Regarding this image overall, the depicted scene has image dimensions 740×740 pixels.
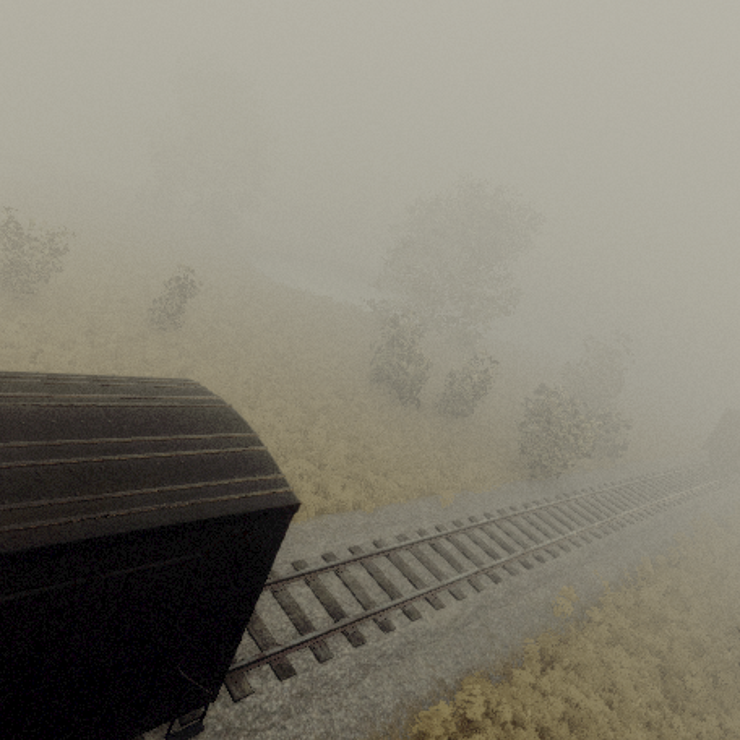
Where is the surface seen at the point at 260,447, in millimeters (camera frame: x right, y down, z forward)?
(-1638, 1108, 7685)

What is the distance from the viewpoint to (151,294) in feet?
96.7

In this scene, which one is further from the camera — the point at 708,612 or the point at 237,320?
the point at 237,320

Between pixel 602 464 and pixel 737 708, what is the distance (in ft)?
58.2

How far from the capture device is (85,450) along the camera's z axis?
19.4ft

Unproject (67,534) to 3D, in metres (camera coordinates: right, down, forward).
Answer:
(-2.97, 1.60, 5.00)

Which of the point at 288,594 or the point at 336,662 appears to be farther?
the point at 288,594

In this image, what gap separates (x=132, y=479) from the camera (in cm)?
594

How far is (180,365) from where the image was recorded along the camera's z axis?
71.1 ft

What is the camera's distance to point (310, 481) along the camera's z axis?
1821cm

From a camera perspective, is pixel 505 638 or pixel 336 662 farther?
pixel 505 638

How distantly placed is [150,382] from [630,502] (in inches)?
1081

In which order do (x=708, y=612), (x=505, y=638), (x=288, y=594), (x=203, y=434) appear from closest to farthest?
1. (x=203, y=434)
2. (x=288, y=594)
3. (x=505, y=638)
4. (x=708, y=612)

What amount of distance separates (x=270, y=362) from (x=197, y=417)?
1964 centimetres

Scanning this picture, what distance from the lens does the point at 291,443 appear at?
65.4 feet

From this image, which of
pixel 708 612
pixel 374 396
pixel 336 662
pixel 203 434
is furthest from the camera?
pixel 374 396

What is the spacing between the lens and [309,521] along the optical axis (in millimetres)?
15873

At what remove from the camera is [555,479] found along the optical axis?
2825 centimetres

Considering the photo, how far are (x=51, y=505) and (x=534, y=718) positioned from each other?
1271 centimetres

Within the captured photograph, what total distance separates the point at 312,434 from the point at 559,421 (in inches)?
486

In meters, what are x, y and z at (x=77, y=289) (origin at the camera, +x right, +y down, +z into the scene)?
(-15.12, -4.15, 25.14)

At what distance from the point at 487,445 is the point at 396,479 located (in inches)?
415
